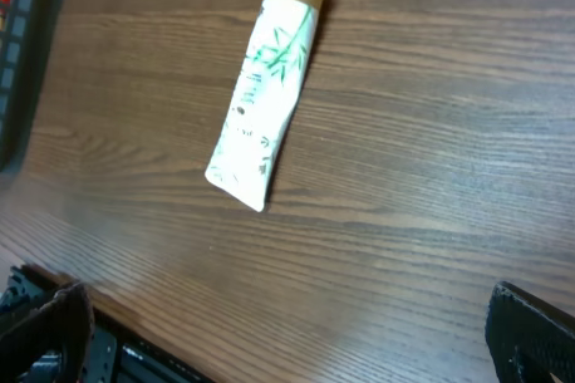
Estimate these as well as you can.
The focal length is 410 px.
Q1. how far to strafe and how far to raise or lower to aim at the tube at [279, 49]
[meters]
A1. 0.009 m left, 0.009 m up

